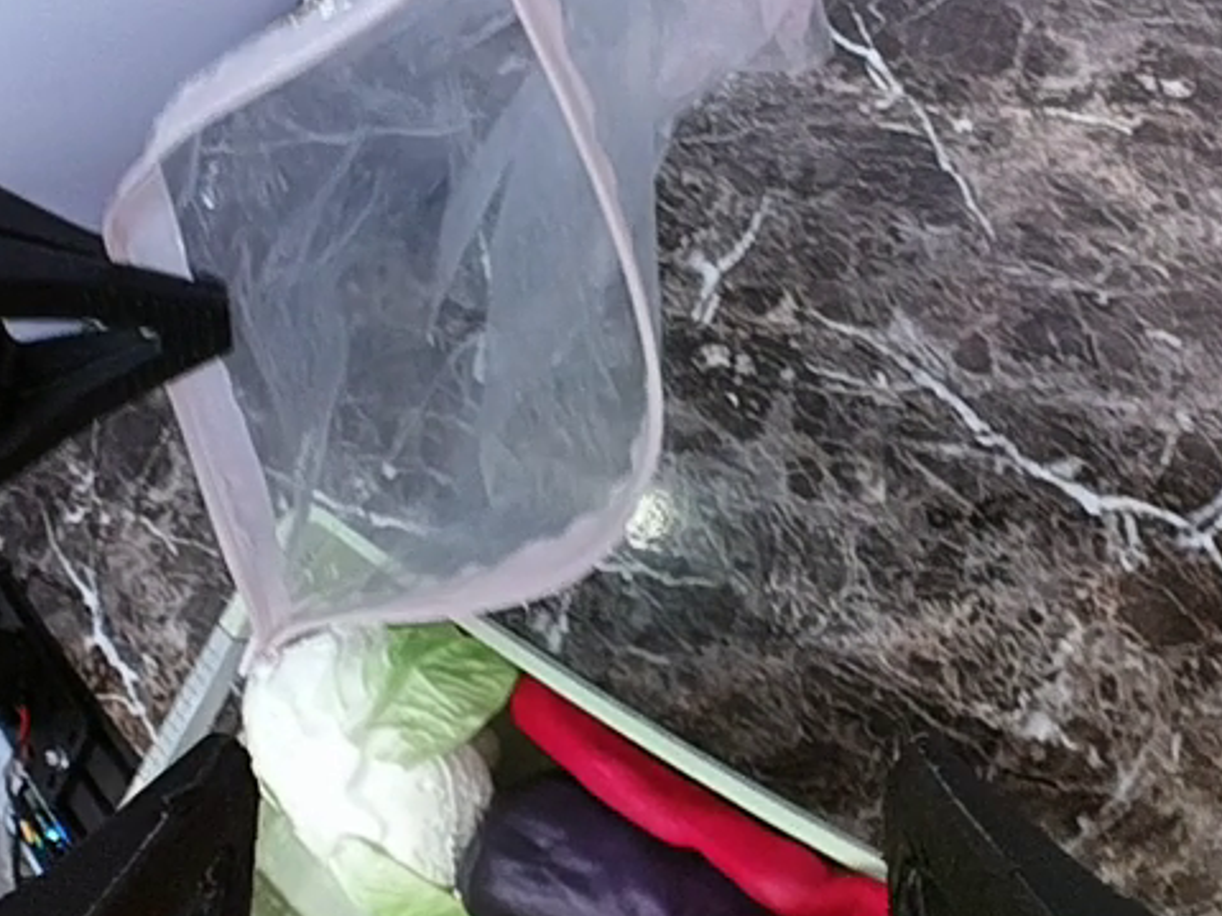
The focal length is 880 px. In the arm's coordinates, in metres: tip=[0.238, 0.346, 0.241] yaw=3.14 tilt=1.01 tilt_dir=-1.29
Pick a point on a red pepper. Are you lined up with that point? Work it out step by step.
Red pepper: pixel (776, 871)
Where the gripper would land if lowered straight down: (838, 779)
Gap right in the image ≈ -0.006 m
Gap up in the image ≈ -0.024 m
Image right, in the arm's axes = (cos(yaw), sin(yaw)) = (cos(3.14), sin(3.14)) = (-1.000, 0.002)
Image up, in the arm's axes = (-sin(yaw), cos(yaw)) = (-0.002, -1.000)
Move = gap right · image right + gap up · image up = -0.006 · (-1.000, 0.002) + (-0.024) · (-0.002, -1.000) = (0.006, 0.024) m
Goal = tip + move = (0.238, 0.346) + (0.006, 0.024) = (0.244, 0.370) m
Length of the move = √(0.006² + 0.024²) = 0.025 m
Lined up (within 0.02 m)? 0.025 ≥ 0.02, so no
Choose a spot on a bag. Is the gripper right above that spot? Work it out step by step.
Bag: pixel (396, 294)
Where the gripper would land if lowered straight down: (838, 779)
Gap right in the image ≈ -0.052 m
Gap up in the image ≈ 0.098 m
Image right, in the arm's axes = (cos(yaw), sin(yaw)) = (cos(3.14), sin(3.14)) = (-1.000, 0.002)
Image up, in the arm's axes = (-sin(yaw), cos(yaw)) = (-0.002, -1.000)
Move = gap right · image right + gap up · image up = -0.052 · (-1.000, 0.002) + 0.098 · (-0.002, -1.000) = (0.052, -0.098) m
Goal = tip + move = (0.238, 0.346) + (0.052, -0.098) = (0.290, 0.248) m
Length of the move = √(0.052² + (-0.098)²) = 0.111 m
Lined up (within 0.02 m)? 0.111 ≥ 0.02, so no
